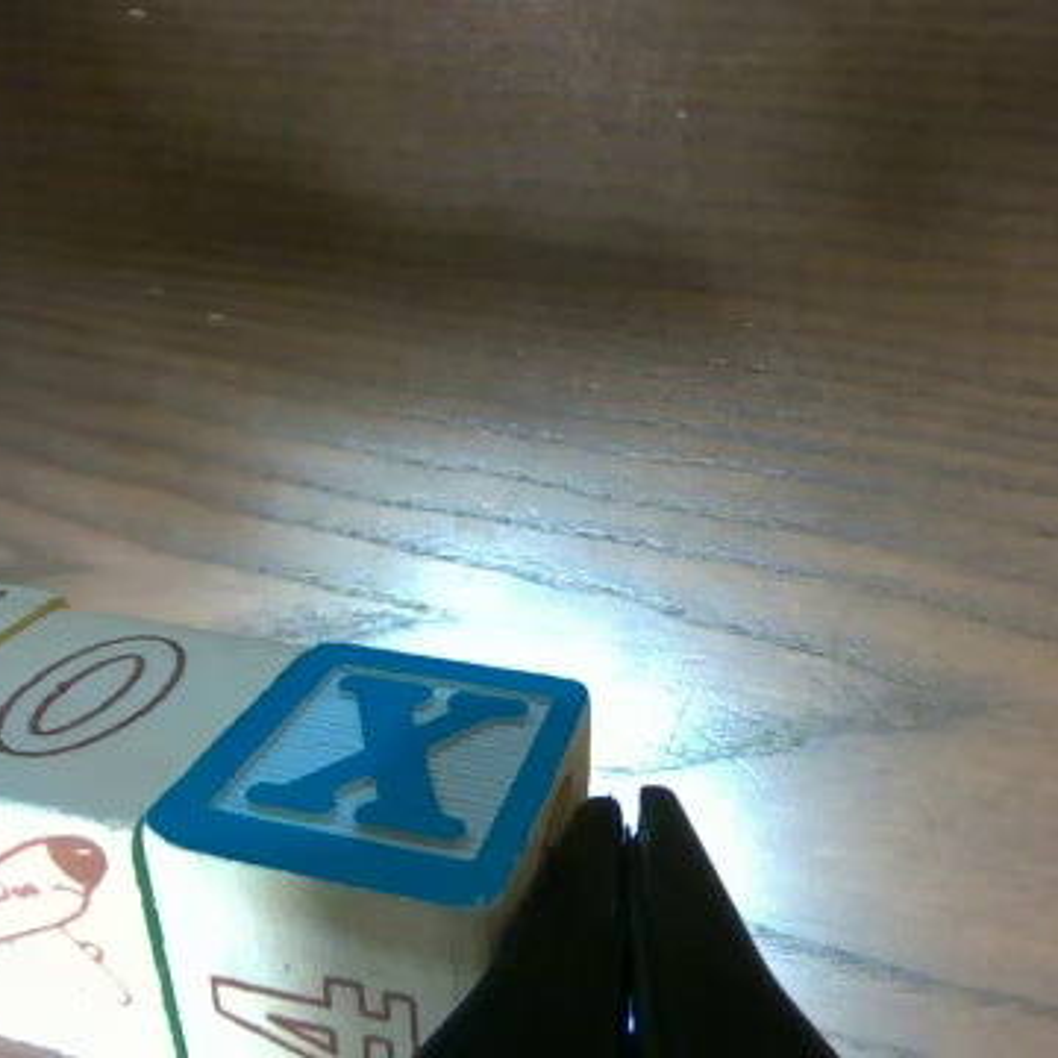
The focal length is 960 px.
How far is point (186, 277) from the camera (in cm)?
19.1
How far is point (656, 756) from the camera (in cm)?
19.8
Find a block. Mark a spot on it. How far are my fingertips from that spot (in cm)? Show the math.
Where the fingertips would meet: pixel (600, 875), depth ≈ 9.5 cm
Block: pixel (348, 836), depth ≈ 8.1 cm
Forward = object depth − fingertip depth = 8.1 − 9.5 = -1.4 cm
Right of the fingertips ≈ -2.1 cm
Down from the fingertips ≈ -0.8 cm
Distance = √(forward² + right² + down²) = √((-1.4)² + (-2.1)² + (-0.8)²) = 2.6 cm
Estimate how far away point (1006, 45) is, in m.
0.163
